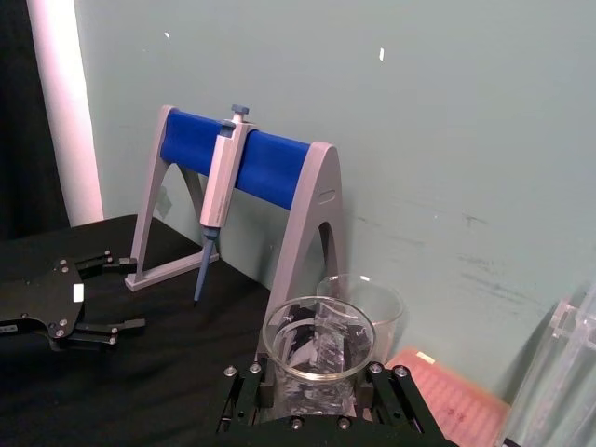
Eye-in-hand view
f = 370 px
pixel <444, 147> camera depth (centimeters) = 35.9
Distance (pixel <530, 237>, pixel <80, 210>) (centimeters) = 106.8
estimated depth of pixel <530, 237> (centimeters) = 32.6
